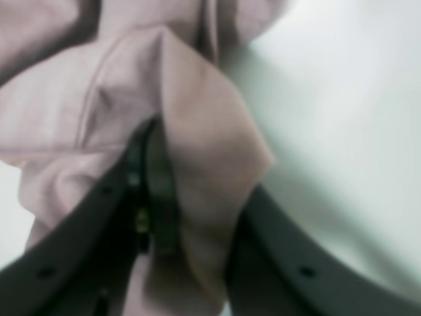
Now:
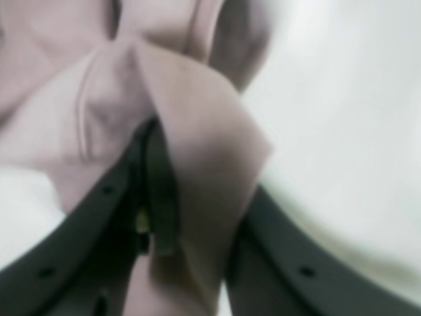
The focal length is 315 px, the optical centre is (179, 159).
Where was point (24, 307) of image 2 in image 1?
on the gripper
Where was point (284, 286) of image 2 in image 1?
on the gripper
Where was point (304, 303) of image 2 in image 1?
on the gripper
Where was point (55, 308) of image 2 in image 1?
on the gripper
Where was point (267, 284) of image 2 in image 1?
on the gripper
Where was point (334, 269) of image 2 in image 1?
on the gripper
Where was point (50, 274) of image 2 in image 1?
on the gripper
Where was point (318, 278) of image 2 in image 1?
on the gripper
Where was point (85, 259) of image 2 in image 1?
on the gripper
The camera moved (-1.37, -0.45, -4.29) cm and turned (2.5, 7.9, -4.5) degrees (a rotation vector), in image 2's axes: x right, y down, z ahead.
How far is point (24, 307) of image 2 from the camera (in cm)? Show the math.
In image 1: it moves with the camera, so can't triangulate
Depth by eye: about 5.0 cm
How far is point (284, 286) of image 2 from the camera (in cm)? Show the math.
In image 1: it moves with the camera, so can't triangulate
Depth by eye: about 5.9 cm
